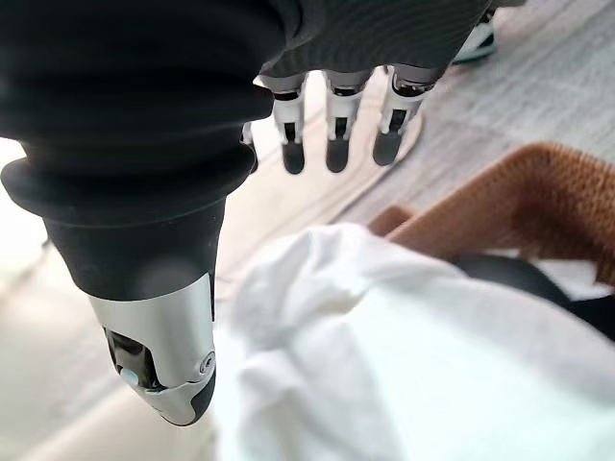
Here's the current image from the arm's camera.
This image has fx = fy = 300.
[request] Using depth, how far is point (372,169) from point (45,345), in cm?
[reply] About 140.1 cm
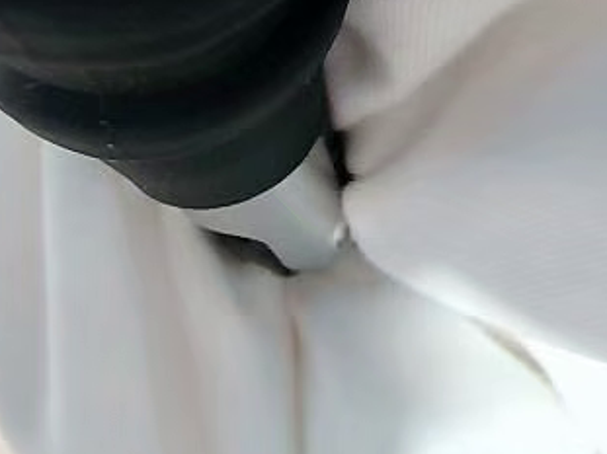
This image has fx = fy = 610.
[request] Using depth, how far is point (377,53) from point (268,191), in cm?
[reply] About 2.4 cm
